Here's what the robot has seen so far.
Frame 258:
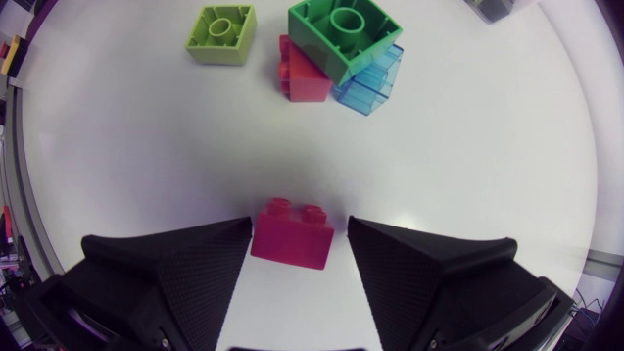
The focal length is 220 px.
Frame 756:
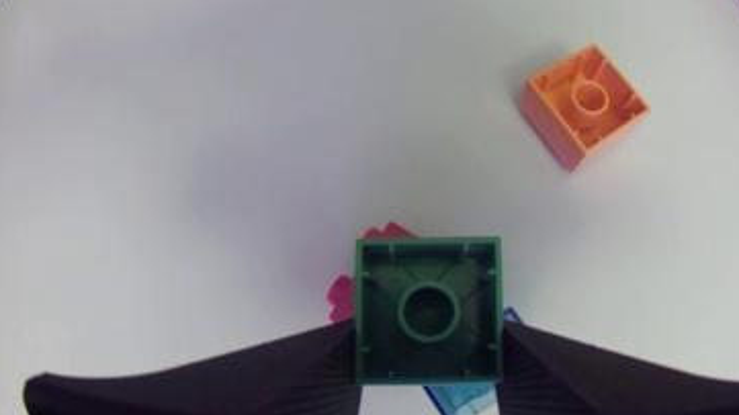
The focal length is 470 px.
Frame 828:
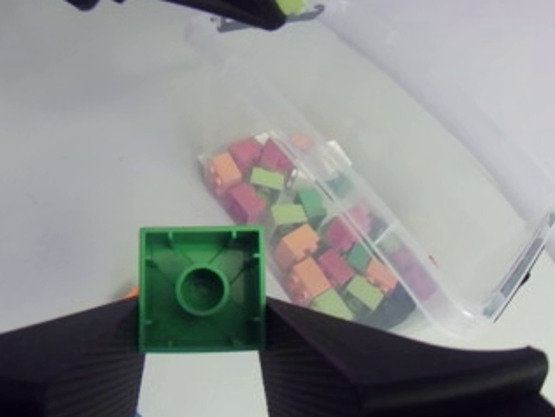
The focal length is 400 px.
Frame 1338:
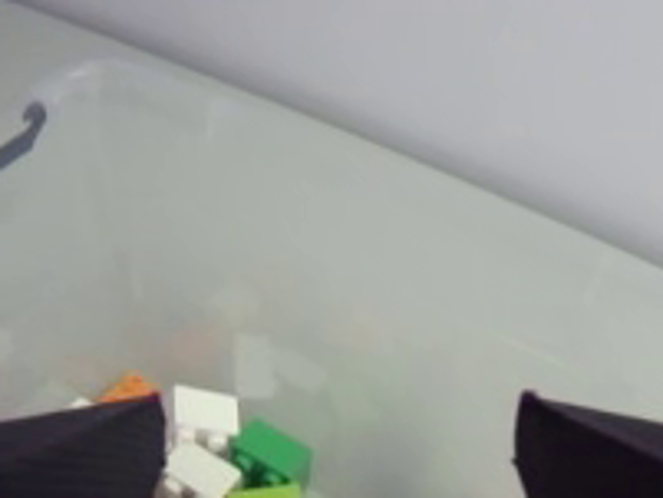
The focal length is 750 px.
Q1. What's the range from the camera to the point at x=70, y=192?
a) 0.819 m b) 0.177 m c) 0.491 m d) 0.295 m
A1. d

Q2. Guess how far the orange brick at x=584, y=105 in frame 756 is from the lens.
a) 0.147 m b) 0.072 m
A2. a

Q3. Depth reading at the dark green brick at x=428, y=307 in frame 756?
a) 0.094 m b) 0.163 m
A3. a

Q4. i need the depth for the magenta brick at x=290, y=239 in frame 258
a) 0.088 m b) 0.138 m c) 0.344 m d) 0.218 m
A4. a

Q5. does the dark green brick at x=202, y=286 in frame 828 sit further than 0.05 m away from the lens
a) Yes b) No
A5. a

